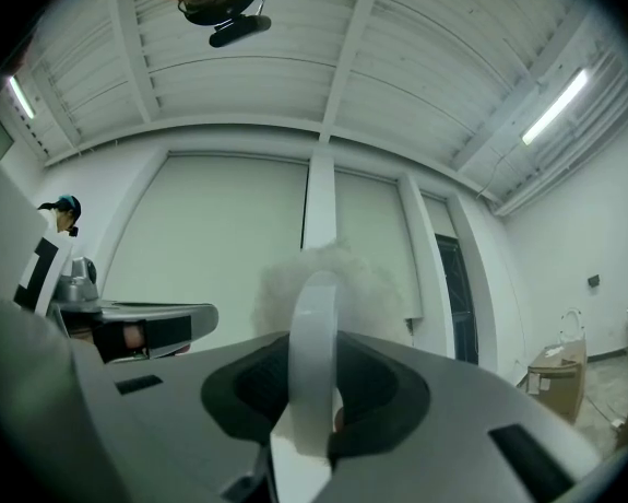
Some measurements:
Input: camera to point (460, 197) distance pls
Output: Around 1.59 m.
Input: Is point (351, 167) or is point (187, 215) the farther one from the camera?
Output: It would be point (351, 167).
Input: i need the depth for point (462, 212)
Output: Around 1.50 m.
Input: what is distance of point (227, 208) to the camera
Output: The camera is 1.15 m from point (227, 208).
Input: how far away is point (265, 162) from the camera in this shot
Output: Depth: 1.40 m.
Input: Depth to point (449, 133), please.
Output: Roughly 1.21 m.
